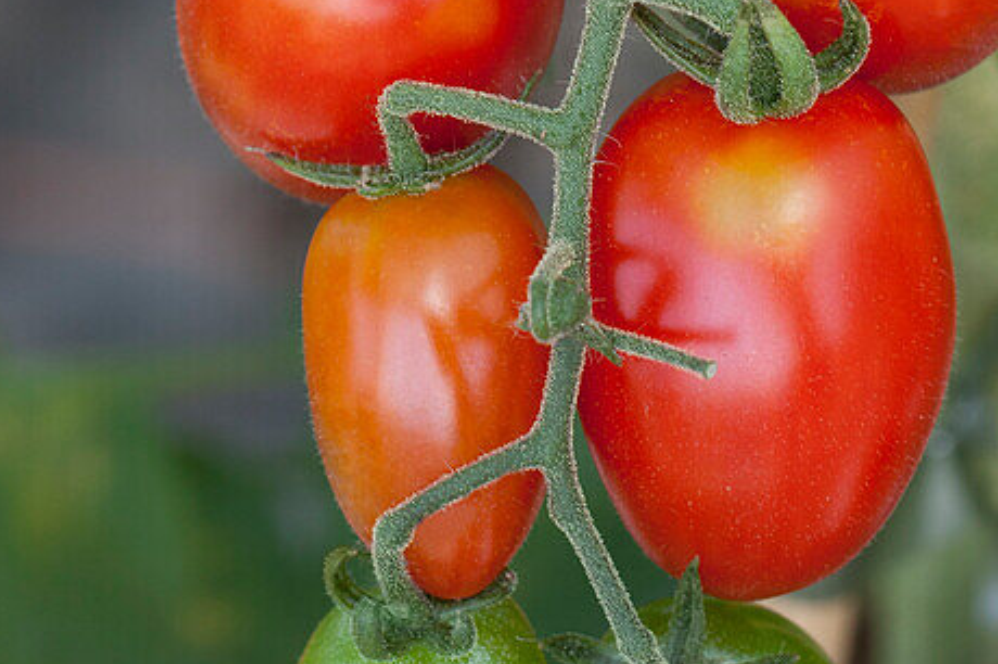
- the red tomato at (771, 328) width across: 2.9cm
